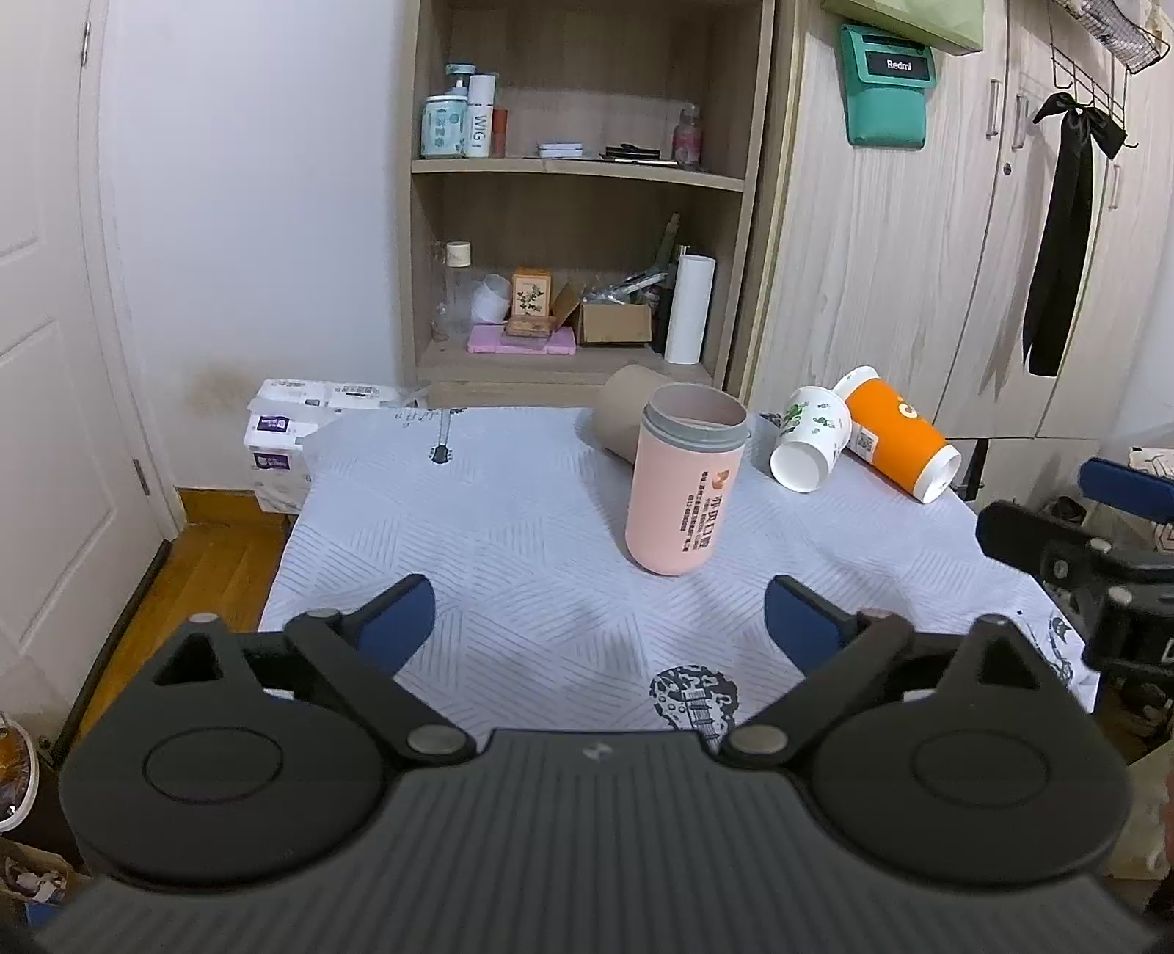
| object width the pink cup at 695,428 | 0.056 meters |
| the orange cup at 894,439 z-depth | 0.454 meters |
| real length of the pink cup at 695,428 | 0.120 meters |
